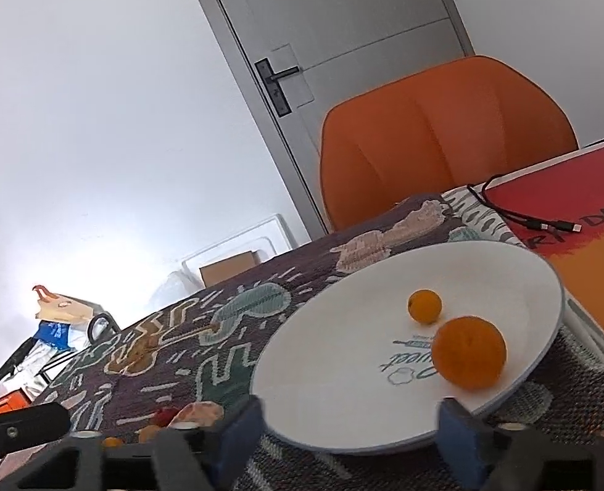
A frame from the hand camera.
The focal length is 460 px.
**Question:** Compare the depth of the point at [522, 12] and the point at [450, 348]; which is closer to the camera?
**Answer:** The point at [450, 348]

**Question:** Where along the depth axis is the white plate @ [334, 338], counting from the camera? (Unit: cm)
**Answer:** Approximately 34.2cm

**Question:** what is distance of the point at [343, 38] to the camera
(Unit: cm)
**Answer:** Approximately 164.7cm

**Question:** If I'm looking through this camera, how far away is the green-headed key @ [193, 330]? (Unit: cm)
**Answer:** Can't see any green-headed key

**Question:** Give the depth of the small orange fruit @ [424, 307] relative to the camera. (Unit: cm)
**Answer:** Approximately 31.8cm

